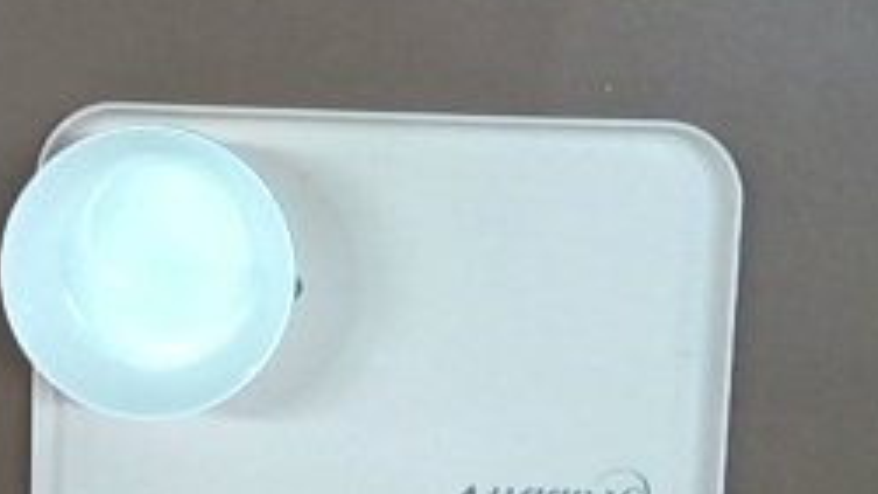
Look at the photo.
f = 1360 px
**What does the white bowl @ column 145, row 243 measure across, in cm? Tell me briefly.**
Width-wise, the white bowl @ column 145, row 243 comes in at 12.1 cm.

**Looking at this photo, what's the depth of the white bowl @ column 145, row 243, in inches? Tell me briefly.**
In camera coordinates, the white bowl @ column 145, row 243 has a depth of 23.0 in.

